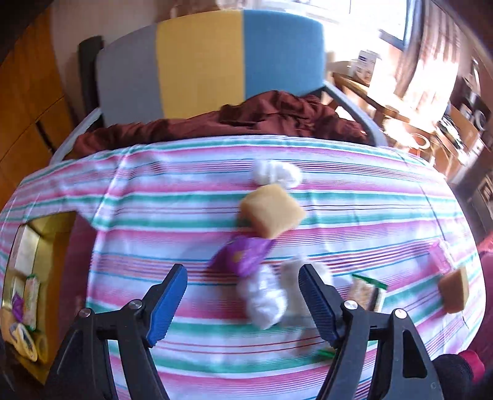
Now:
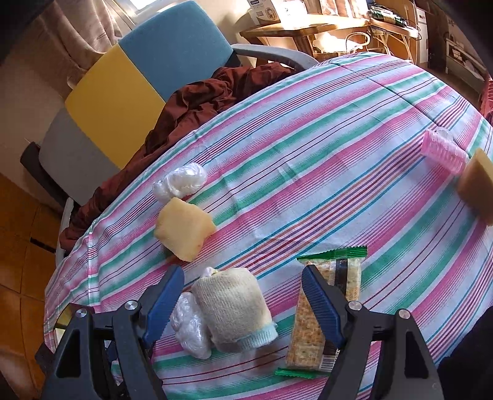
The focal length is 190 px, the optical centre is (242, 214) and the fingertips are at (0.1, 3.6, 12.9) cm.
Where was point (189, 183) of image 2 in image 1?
[286, 179]
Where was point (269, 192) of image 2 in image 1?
[340, 223]
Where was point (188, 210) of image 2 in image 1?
[290, 201]
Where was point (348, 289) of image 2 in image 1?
[376, 305]
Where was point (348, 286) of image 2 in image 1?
[376, 303]
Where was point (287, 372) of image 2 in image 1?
[326, 354]
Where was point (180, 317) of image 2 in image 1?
[263, 285]
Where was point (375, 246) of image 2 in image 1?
[390, 288]
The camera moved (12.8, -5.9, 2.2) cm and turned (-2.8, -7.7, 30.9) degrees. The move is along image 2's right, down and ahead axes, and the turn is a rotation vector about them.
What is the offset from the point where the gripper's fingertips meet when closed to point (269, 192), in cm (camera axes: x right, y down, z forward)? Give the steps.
In image 1: (340, 223)
Lens distortion: too large to triangulate
Depth by eye ≈ 20.8 cm
Right of the camera = (x - centre x) * depth / focal length = (269 - 242) * 20.8 / 190 = 3.0 cm
Down from the camera = (y - centre y) * depth / focal length = (192 - 214) * 20.8 / 190 = -2.4 cm
From the fingertips = (right, down, depth) - fingertips = (3.0, -2.4, 20.8) - (0.1, 3.6, 12.9) = (2.9, -6.0, 7.9) cm
Between the fingers? no
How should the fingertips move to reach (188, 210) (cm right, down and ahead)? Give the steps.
In image 1: (290, 201)
Lens distortion: small
Without the rotation = (290, 201) rotated by (2.8, 7.7, -30.9) degrees = (301, 160)
Parallax in x = 301 - 188 = 113 px
Pixels from centre = 301 - 242 = 59 px
Depth = (focal length * move right - pixels from centre * move ahead) / parallax = (190 * 12.8 - 59 * 2.2) / 113 = (2432 - 129.8) / 113 = 2302.2 / 113 = 20.4 cm
Right of the camera ≈ -6.0 cm
Down from the camera ≈ -0.5 cm
From the fingertips = (right, down, depth) - fingertips = (-6.0, -0.5, 20.4) - (0.1, 3.6, 12.9) = (-6.1, -4.1, 7.5) cm
Between the fingers? no
